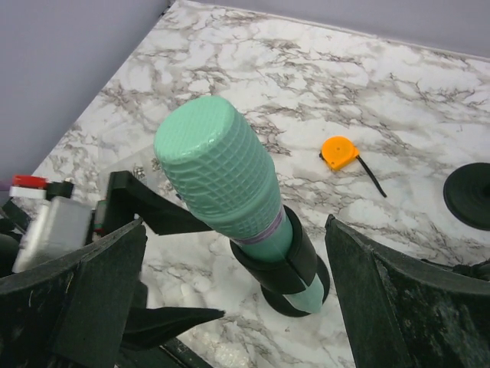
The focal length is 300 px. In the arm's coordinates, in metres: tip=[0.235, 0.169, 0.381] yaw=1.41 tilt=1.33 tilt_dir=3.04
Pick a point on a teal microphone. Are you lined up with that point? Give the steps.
Teal microphone: pixel (215, 161)
Spot straight below the gripper: (234, 225)
Offset right in the image ≈ 0.006 m (as if seen from straight overhead; perspective puts the point's pixel left of the landing spot)
Offset up in the image ≈ 0.007 m
Image right, in the arm's axes = (cos(yaw), sin(yaw)) = (cos(1.41), sin(1.41)) = (0.160, 0.987)
Image up, in the arm's axes = (-sin(yaw), cos(yaw)) = (-0.987, 0.160)
Move = offset right · image right + offset up · image up = 0.006 · (0.160, 0.987) + 0.007 · (-0.987, 0.160) = (-0.006, 0.007) m
Target = tip + move = (0.235, 0.169) + (-0.006, 0.007) = (0.229, 0.176) m
Length of the move = √((-0.006)² + 0.007²) = 0.009 m
Lined up (within 0.02 m)? 0.009 < 0.02, so yes
